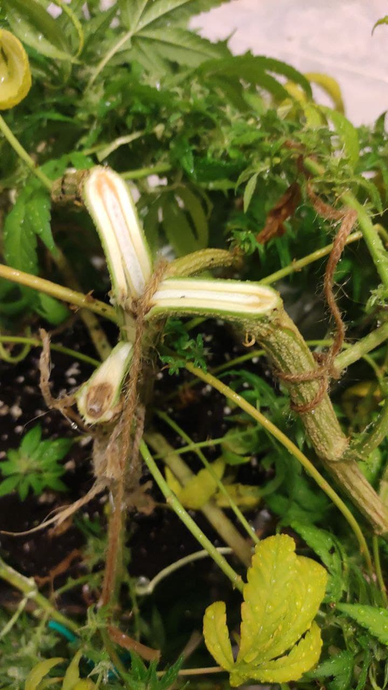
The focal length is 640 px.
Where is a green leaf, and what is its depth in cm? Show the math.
Position in the image: (275, 615)
Endpoints: (260, 680), (292, 539)
Size in pixels = √((292 - 260)² + (680 - 539)²) = 145 px
Real size ≈ 6.5 cm
Distance from the camera = focal length × real size / size in pixels = 640 × 6.5 / 145 = 28.7 cm
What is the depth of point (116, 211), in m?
0.270
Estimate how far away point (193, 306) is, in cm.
25.2
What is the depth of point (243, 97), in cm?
35.4
